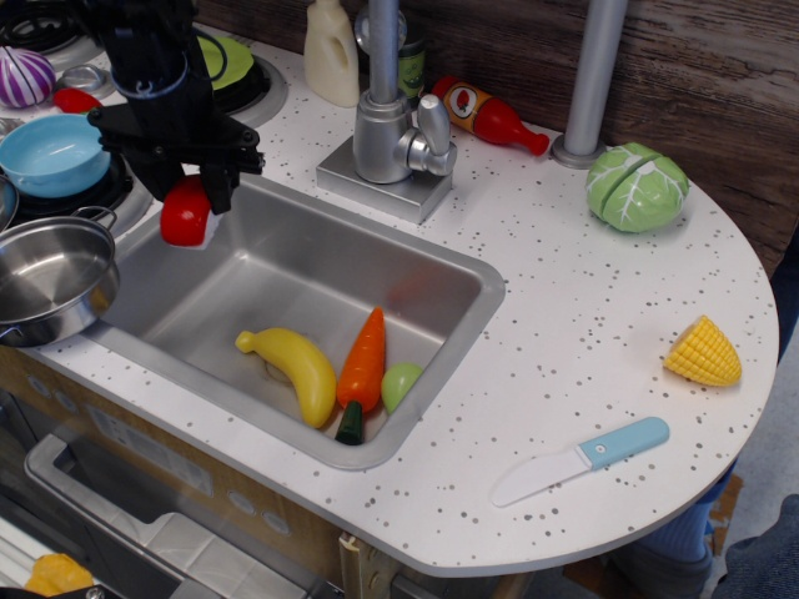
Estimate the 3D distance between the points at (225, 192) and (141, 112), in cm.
7.1
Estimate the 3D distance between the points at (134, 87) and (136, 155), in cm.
6.4
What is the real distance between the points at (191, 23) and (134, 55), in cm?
3.9
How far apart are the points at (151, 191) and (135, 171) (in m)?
0.021
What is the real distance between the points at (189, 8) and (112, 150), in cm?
11.6
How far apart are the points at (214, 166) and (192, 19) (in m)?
0.084
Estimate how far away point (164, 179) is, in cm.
48.7
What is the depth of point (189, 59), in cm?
41.6
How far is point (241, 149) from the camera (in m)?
0.458
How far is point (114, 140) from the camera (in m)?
0.460
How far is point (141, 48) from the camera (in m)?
0.376
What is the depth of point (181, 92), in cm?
41.3
